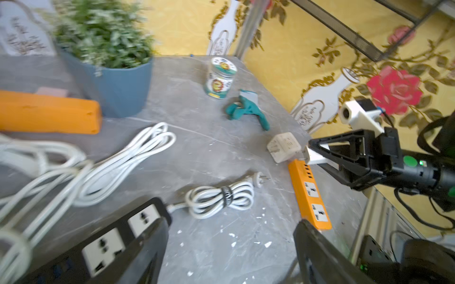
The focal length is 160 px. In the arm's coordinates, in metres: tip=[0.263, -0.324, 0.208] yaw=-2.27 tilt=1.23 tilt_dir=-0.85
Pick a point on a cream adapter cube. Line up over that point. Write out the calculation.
Cream adapter cube: pixel (283, 147)
Where the gripper would land: (176, 263)
Offset right in the image: about 0.207 m
Offset up in the image: about 0.223 m
Image right, in the arm's axes = (cos(yaw), sin(yaw)) = (cos(-2.27), sin(-2.27)) = (-0.644, -0.765)
Image up, in the arm's axes = (-sin(yaw), cos(yaw)) = (0.765, -0.644)
Move = offset right * image right + offset up * image up = 0.207 * (-0.644, -0.765) + 0.223 * (0.765, -0.644) = (0.037, -0.302) m
Target = tip + move = (0.263, -0.324) + (0.037, -0.302) = (0.300, -0.626) m
Distance to move = sqrt(0.037^2 + (-0.302)^2) = 0.304 m
Lined up already (within 0.02 m)? 0.304 >= 0.02, so no
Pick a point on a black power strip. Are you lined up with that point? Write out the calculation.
Black power strip: pixel (106, 245)
Where the gripper would land: (176, 263)
Offset right in the image: about -0.093 m
Offset up in the image: about 0.012 m
Image right, in the arm's axes = (cos(yaw), sin(yaw)) = (cos(-2.27), sin(-2.27)) = (-0.644, -0.765)
Image up, in the arm's axes = (-sin(yaw), cos(yaw)) = (0.765, -0.644)
Move = offset right * image right + offset up * image up = -0.093 * (-0.644, -0.765) + 0.012 * (0.765, -0.644) = (0.069, 0.063) m
Target = tip + move = (0.263, -0.324) + (0.069, 0.063) = (0.332, -0.261) m
Distance to move = sqrt(0.069^2 + 0.063^2) = 0.093 m
Lined up (within 0.02 m)? 0.093 >= 0.02, so no
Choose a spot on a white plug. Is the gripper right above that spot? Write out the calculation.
White plug: pixel (316, 157)
Where the gripper would land: (176, 263)
Offset right in the image: about 0.159 m
Offset up in the image: about 0.113 m
Image right, in the arm's axes = (cos(yaw), sin(yaw)) = (cos(-2.27), sin(-2.27)) = (-0.644, -0.765)
Image up, in the arm's axes = (-sin(yaw), cos(yaw)) = (0.765, -0.644)
Move = offset right * image right + offset up * image up = 0.159 * (-0.644, -0.765) + 0.113 * (0.765, -0.644) = (-0.016, -0.194) m
Target = tip + move = (0.263, -0.324) + (-0.016, -0.194) = (0.247, -0.518) m
Distance to move = sqrt((-0.016)^2 + (-0.194)^2) = 0.195 m
Lined up (within 0.02 m)? 0.195 >= 0.02, so no
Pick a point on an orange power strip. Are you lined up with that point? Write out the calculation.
Orange power strip: pixel (312, 194)
Where the gripper would land: (176, 263)
Offset right in the image: about 0.283 m
Offset up in the image: about 0.128 m
Image right, in the arm's axes = (cos(yaw), sin(yaw)) = (cos(-2.27), sin(-2.27)) = (-0.644, -0.765)
Image up, in the arm's axes = (-sin(yaw), cos(yaw)) = (0.765, -0.644)
Move = offset right * image right + offset up * image up = 0.283 * (-0.644, -0.765) + 0.128 * (0.765, -0.644) = (-0.084, -0.299) m
Target = tip + move = (0.263, -0.324) + (-0.084, -0.299) = (0.179, -0.623) m
Distance to move = sqrt((-0.084)^2 + (-0.299)^2) = 0.311 m
Lined up (within 0.02 m)? 0.311 >= 0.02, so no
